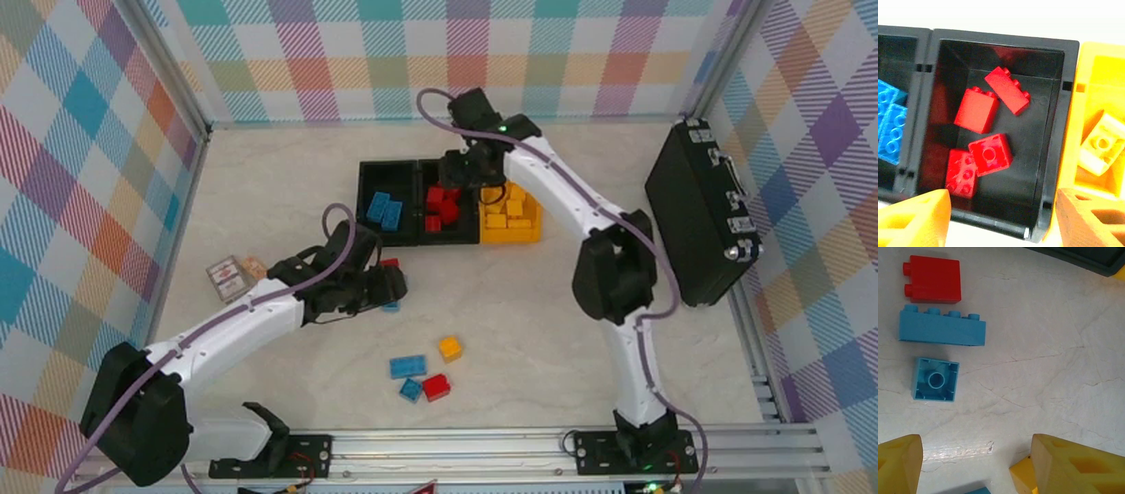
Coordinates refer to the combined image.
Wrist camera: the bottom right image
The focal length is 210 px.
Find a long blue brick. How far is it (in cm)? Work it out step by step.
Pixel: (941, 329)
Edges: (899, 321), (985, 329)
Span in pixels = √((985 - 899)² + (329 - 321)²) = 86 px
True span ≈ 6.3 cm
Distance from the camera = focal length · true span / span in pixels = 210 · 6.3 / 86 = 15.4 cm
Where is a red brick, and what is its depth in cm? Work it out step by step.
Pixel: (933, 280)
Edges: (909, 278), (960, 280)
Span in pixels = √((960 - 909)² + (280 - 278)²) = 51 px
True span ≈ 3.9 cm
Distance from the camera = focal length · true span / span in pixels = 210 · 3.9 / 51 = 16.1 cm
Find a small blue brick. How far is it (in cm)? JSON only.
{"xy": [935, 379], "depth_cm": 17.0}
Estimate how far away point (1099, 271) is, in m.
0.211
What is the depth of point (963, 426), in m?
0.196
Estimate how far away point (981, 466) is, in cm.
20.7
